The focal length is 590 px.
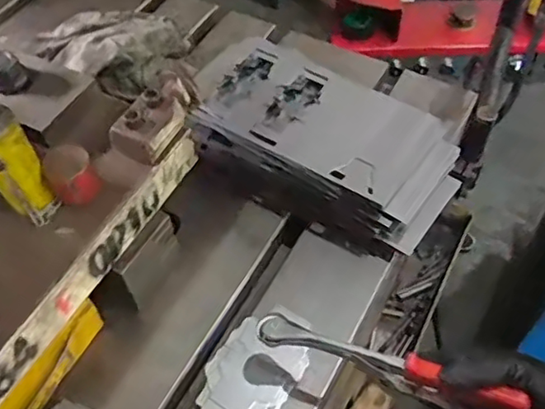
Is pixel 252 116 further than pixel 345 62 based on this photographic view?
No

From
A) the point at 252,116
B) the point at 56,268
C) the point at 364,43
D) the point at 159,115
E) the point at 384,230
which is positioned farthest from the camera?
the point at 364,43

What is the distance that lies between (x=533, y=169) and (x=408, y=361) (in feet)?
4.95

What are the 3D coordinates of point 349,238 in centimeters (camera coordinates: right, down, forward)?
(8.5, 3.8, 65.4)

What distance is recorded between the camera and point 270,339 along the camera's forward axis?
19.64 inches

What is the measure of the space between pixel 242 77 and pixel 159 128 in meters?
0.22

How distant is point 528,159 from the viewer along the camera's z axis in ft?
5.75

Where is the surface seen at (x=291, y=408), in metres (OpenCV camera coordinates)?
(0.018, 0.189, 0.546)

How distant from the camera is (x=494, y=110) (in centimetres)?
77.3

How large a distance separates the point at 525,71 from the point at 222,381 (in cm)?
109.6

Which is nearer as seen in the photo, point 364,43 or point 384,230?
point 384,230

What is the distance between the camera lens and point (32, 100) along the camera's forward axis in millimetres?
583

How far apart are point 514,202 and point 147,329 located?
160.3 cm

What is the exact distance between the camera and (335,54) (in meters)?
0.85

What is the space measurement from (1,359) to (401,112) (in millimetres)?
458

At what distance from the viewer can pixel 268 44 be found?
0.77m

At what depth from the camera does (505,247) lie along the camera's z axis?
6.207 ft

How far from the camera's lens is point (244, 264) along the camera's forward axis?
64.0 cm

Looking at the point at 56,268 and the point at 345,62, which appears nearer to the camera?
the point at 56,268

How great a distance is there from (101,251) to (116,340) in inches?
4.70

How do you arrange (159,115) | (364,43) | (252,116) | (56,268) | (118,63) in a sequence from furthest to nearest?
1. (364,43)
2. (118,63)
3. (252,116)
4. (159,115)
5. (56,268)

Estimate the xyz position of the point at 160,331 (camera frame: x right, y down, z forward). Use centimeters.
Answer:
(-11.5, 13.1, 61.3)

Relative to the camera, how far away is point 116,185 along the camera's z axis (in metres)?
0.55
